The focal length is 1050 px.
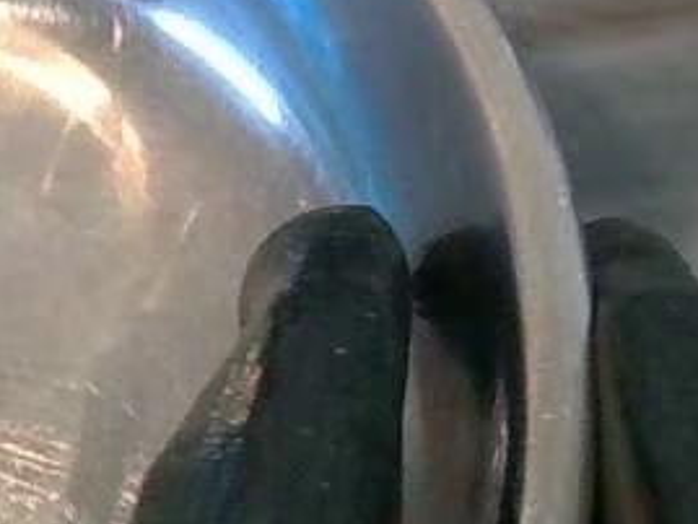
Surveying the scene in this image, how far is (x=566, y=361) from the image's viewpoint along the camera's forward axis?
7.8 cm

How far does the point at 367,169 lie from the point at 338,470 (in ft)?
0.210

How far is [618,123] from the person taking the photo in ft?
0.377

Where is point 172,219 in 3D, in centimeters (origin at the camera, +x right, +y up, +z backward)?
(-2.2, 0.5, -13.2)

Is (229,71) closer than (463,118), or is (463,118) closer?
(463,118)

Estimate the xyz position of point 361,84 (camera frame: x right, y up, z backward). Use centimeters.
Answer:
(0.1, 2.1, -12.2)

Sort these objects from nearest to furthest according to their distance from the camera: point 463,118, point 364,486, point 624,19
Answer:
point 364,486
point 463,118
point 624,19

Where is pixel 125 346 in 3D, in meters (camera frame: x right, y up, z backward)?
(-0.026, -0.010, -0.124)

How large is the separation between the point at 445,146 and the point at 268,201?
2.9cm

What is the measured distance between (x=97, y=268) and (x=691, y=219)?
0.231ft

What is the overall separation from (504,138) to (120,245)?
0.057 meters

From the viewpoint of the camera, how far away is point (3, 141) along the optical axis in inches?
5.73

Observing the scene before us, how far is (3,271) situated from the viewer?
13.4 cm

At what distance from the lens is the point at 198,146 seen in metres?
0.136

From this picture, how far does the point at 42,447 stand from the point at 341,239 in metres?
0.051

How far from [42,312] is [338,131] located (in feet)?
0.137

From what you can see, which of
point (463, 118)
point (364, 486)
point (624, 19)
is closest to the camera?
point (364, 486)

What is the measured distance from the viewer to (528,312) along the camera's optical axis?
0.266ft

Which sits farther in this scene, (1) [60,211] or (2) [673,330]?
(1) [60,211]

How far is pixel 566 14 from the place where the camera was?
0.126m

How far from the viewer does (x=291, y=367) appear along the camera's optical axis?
0.071 metres

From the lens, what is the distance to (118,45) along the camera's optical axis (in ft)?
0.480

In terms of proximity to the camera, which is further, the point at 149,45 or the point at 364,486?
the point at 149,45
